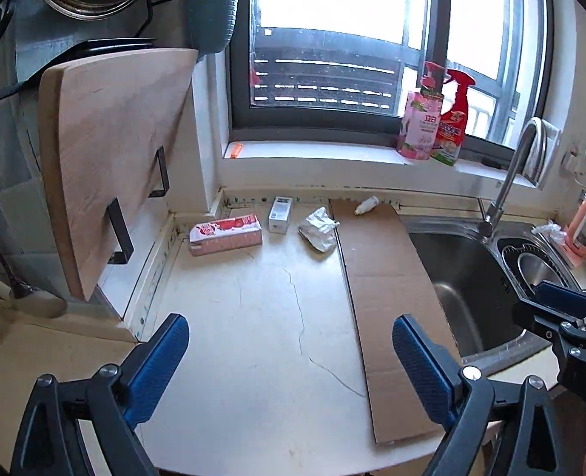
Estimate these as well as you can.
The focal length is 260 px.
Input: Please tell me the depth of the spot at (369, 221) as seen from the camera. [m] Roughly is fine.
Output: Somewhere near 0.56 metres.
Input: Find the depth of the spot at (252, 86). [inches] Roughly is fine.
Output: Close to 23 inches.
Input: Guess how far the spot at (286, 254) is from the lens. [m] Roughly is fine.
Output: About 0.48 metres from the camera.
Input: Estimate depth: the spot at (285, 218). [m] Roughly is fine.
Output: Its depth is about 0.51 metres.
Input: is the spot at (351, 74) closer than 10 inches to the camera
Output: no
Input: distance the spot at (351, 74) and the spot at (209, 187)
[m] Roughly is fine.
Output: approx 0.47 metres
